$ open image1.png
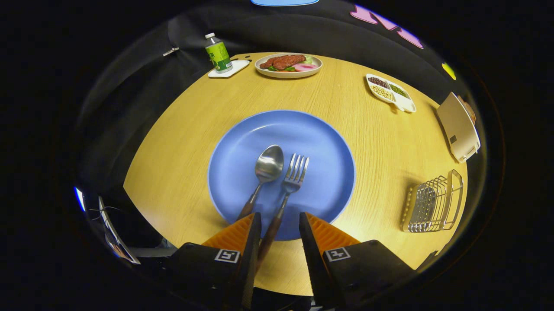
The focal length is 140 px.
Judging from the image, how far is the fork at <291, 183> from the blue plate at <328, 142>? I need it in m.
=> 0.094 metres
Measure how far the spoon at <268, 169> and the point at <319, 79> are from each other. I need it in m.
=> 0.321 metres
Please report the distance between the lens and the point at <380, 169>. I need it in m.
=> 0.193 metres
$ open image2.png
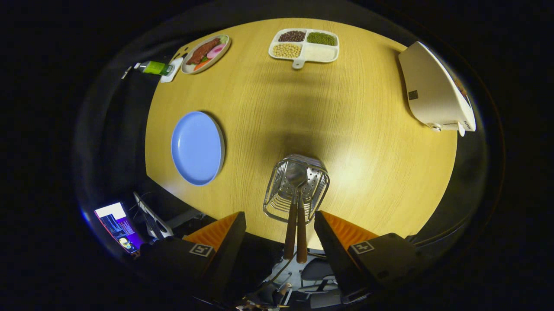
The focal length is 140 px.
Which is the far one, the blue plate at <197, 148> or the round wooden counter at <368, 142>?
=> The blue plate
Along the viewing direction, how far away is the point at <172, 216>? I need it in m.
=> 0.929 metres
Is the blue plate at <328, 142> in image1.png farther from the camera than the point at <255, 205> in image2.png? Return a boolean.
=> False
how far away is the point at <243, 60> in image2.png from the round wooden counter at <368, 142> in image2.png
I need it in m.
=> 0.366 metres
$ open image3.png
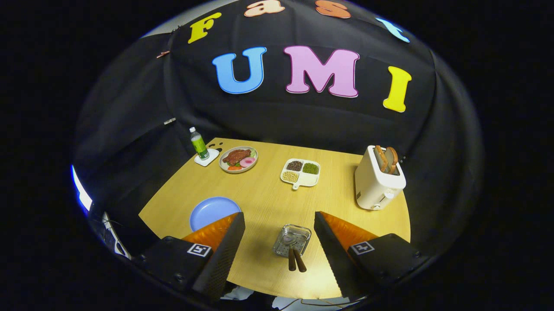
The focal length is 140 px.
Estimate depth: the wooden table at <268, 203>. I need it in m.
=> 0.488 metres
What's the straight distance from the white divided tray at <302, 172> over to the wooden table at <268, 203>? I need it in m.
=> 0.207 metres
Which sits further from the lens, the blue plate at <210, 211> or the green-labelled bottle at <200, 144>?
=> The green-labelled bottle
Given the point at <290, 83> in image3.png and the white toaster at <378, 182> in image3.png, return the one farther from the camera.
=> The point at <290, 83> in image3.png
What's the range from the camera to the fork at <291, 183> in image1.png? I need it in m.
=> 0.185 metres
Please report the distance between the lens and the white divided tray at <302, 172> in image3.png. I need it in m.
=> 0.594 metres
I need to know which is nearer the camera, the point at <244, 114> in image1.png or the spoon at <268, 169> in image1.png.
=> The spoon at <268, 169> in image1.png
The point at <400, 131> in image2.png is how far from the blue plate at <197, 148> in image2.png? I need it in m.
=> 0.472 metres
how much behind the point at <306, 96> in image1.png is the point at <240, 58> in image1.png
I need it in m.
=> 0.181 metres
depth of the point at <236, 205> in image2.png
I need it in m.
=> 0.324 metres
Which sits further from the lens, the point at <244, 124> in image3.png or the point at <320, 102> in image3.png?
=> The point at <244, 124> in image3.png
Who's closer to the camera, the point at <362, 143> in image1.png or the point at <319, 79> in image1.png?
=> The point at <362, 143> in image1.png
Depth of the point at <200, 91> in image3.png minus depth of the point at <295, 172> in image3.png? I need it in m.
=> 0.115 metres
